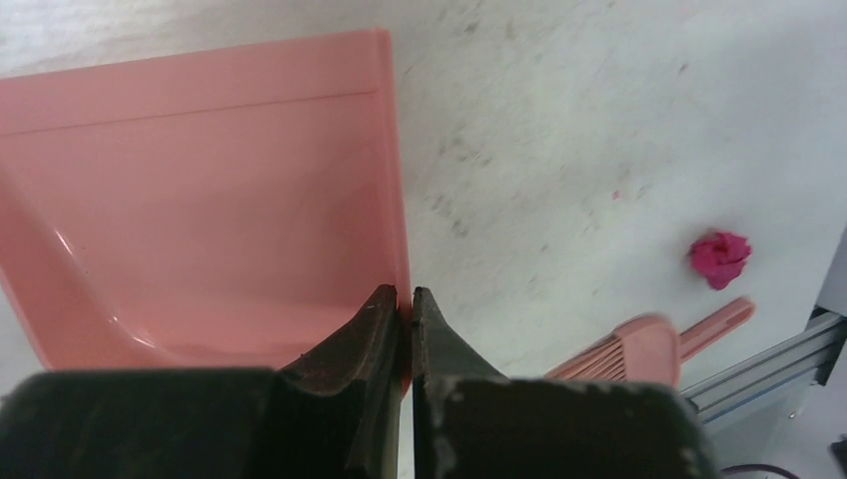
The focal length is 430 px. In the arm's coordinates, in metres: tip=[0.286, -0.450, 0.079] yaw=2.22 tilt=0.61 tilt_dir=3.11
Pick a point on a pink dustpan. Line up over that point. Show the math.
Pink dustpan: at (204, 239)
Spot straight below the gripper: (373, 251)
Gap right in the image ≈ -0.064 m
Gap up in the image ≈ 0.010 m
Image right, in the arm's axes = (cos(yaw), sin(yaw)) = (cos(2.22), sin(2.22)) = (-0.605, 0.797)
Image up, in the arm's axes = (-sin(yaw), cos(yaw)) = (-0.797, -0.605)
Move = gap right × image right + gap up × image up = -0.064 × (-0.605, 0.797) + 0.010 × (-0.797, -0.605) = (0.031, -0.057) m
Target = tip + move = (0.286, -0.450) + (0.031, -0.057) = (0.317, -0.507) m
Distance to move = √(0.031² + (-0.057)²) = 0.065 m
Lined up before moving (within 0.02 m)? 0.065 ≥ 0.02, so no
